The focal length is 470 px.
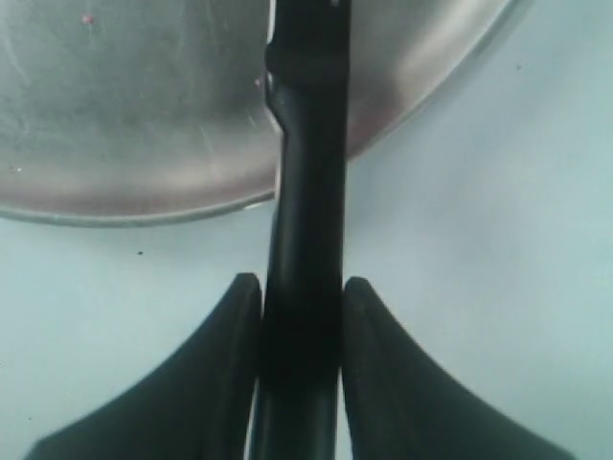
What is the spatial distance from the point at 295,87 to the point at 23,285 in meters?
0.113

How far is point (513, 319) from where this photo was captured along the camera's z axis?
169mm

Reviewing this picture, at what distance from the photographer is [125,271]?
0.157 m

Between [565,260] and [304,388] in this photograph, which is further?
[565,260]

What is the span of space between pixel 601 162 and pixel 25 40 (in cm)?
18.0

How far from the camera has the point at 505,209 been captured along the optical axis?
0.520ft

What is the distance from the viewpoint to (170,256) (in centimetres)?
15.7

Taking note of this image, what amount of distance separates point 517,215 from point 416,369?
0.100 meters

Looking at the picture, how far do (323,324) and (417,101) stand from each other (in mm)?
76

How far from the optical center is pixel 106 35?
135 millimetres

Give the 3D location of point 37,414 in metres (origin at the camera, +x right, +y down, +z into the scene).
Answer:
(-0.093, 0.072, 0.167)

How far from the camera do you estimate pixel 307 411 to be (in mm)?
107

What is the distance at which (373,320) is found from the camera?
95mm

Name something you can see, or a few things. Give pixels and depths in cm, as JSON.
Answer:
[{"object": "black knife", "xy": [309, 144], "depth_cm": 11.3}, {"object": "plate", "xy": [144, 115], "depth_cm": 14.1}]

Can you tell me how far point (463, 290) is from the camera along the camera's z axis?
16.5cm

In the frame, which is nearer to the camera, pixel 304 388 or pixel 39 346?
pixel 304 388

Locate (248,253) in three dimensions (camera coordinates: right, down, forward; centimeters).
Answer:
(-1.9, 1.5, 15.9)
